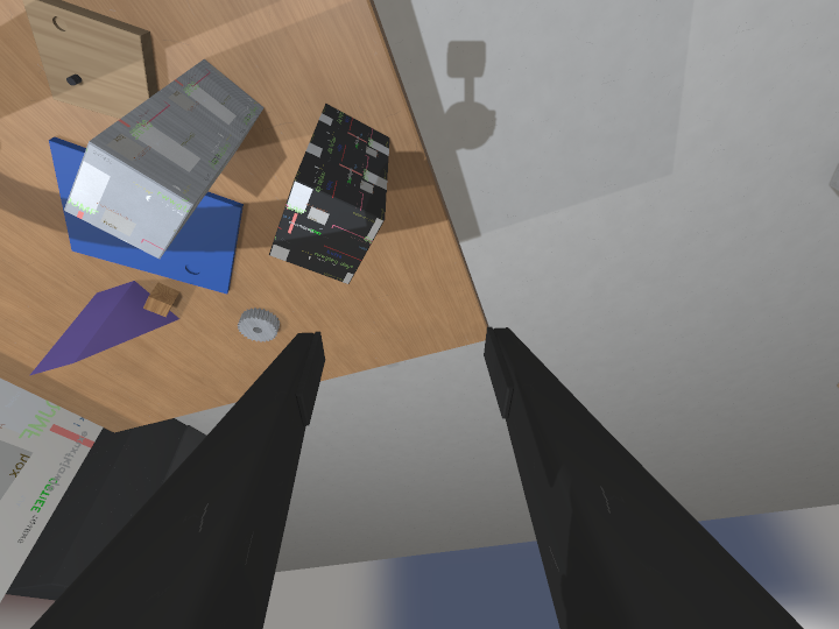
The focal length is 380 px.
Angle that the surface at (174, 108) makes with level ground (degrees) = 90
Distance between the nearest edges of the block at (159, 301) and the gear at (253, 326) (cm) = 8
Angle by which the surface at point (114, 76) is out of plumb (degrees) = 90
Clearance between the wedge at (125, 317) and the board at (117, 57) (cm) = 21
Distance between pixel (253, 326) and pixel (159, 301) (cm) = 11
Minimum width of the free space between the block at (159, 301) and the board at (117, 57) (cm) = 20
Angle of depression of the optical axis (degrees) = 44
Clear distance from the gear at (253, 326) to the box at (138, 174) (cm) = 21
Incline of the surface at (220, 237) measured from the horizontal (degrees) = 0
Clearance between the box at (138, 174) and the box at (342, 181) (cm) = 4
